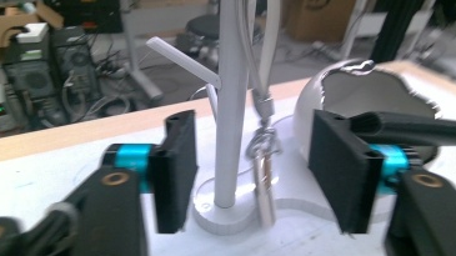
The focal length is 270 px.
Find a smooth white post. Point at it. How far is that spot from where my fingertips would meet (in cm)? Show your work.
Where the fingertips would meet: at (253, 147), depth: about 11.4 cm
Smooth white post: at (232, 64), depth: about 17.0 cm
Forward = object depth - fingertip depth = 17.0 - 11.4 = 5.6 cm
Right of the fingertips: about -0.8 cm
Down from the fingertips: about -4.9 cm
Distance = sqrt(forward^2 + right^2 + down^2) = sqrt(5.6^2 + (-0.8)^2 + (-4.9)^2) = 7.5 cm
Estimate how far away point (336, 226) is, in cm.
25.3
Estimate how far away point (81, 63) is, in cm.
140.9
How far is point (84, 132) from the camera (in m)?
0.348
